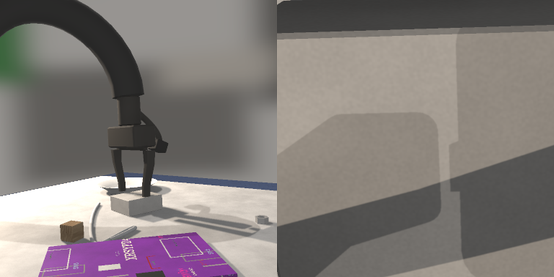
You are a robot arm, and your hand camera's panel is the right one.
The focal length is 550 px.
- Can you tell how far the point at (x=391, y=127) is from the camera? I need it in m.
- about 0.092 meters
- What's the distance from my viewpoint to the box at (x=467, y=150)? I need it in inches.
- about 3.7 inches
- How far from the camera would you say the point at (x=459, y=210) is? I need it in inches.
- about 3.9 inches
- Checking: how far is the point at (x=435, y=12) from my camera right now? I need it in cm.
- about 9.8 centimeters
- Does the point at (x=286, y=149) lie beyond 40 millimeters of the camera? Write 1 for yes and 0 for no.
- 1
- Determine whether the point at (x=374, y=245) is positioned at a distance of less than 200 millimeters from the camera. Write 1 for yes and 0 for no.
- 1
